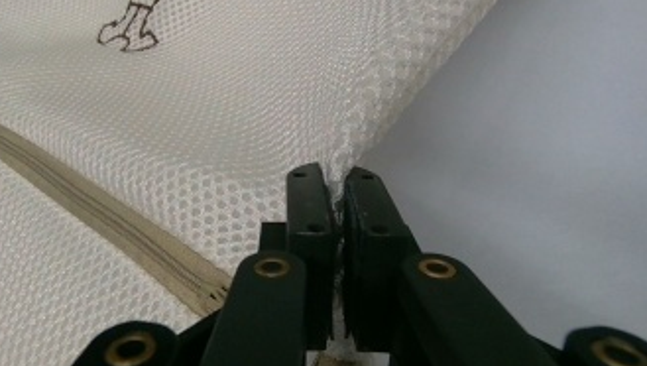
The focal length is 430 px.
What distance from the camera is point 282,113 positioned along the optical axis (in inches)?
7.19

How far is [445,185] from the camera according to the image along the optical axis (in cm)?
15.7

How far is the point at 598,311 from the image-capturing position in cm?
12.9

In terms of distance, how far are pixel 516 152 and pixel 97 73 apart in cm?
19.9

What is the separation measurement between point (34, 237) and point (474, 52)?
191mm

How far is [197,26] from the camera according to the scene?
0.711ft

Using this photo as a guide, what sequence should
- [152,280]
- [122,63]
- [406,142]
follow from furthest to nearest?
[122,63], [406,142], [152,280]

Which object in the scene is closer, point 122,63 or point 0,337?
point 0,337

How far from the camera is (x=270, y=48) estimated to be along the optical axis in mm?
201

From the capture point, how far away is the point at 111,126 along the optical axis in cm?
18.1

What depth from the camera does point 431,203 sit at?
0.155 meters

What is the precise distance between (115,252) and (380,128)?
100mm

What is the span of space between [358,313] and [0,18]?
0.300 m

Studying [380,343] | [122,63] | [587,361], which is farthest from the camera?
[122,63]

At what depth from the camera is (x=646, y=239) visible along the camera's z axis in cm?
13.6

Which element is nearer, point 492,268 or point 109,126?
point 492,268

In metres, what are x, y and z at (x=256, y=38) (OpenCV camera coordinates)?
(-0.033, -0.070, 0.206)

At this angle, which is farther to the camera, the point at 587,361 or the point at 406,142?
the point at 406,142

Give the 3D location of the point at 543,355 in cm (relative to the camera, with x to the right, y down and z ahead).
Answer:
(2.7, 2.1, 5.5)

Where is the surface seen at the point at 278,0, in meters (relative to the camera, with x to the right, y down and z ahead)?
(-0.022, -0.089, 0.208)

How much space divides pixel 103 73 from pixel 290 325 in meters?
0.202

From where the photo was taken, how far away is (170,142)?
174mm

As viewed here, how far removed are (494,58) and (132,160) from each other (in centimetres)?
14.9
